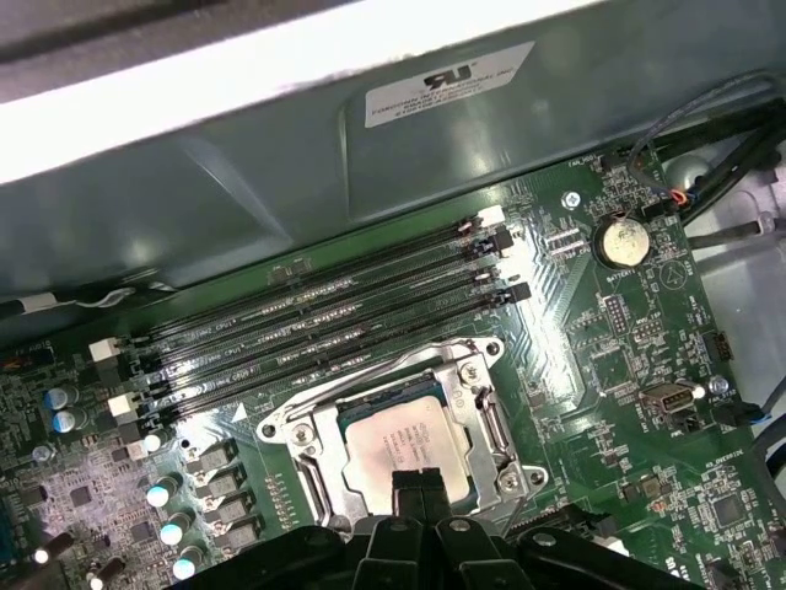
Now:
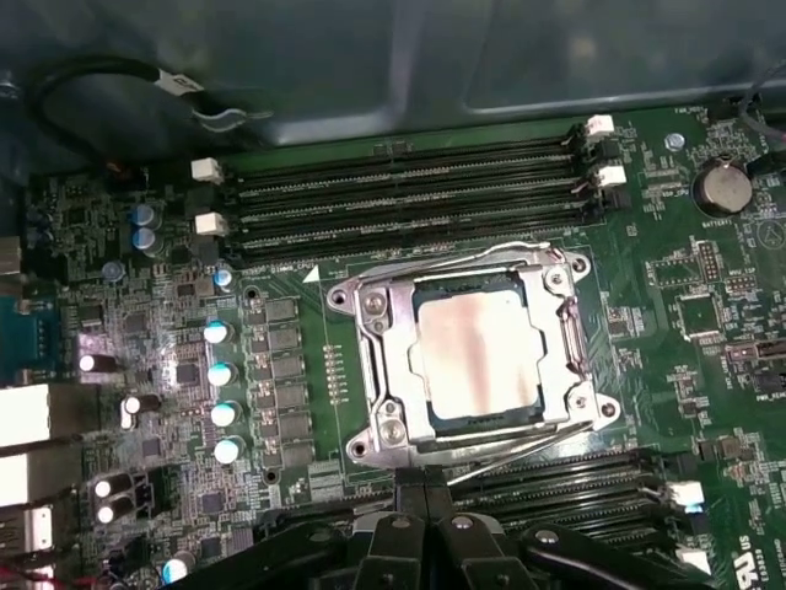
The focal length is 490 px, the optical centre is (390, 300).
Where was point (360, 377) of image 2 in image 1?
[305, 500]
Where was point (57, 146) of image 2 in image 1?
out of view
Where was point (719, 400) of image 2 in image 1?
[637, 445]
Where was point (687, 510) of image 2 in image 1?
hidden
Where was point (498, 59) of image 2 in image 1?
[369, 197]
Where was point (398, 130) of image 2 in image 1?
[294, 247]
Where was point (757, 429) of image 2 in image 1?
[673, 463]
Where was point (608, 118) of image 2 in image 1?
[497, 207]
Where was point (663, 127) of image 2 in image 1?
[558, 186]
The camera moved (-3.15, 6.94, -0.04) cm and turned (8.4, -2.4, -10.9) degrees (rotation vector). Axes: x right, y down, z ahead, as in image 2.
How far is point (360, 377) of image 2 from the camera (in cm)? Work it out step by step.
Same point in image 1: (305, 500)
Lens distortion: small
Corrected for the turn = (305, 500) rotated by (-8.4, 2.4, 10.9) degrees = (275, 568)
Shift in y = 568 − 377 = 191 px
Pixels from centre = 568 − 300 = 268 px
Depth = (focal length × move down − pixels from centre × move ahead) / shift = (490 × 6.94 − 268 × (-0.04)) / 191 = (3400.6 − (-10.72)) / 191 = 3411.32 / 191 = 17.9 cm
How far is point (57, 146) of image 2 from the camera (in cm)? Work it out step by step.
Same point in image 1: out of view, so can't triangulate
Depth by eye ≈ 16.3 cm
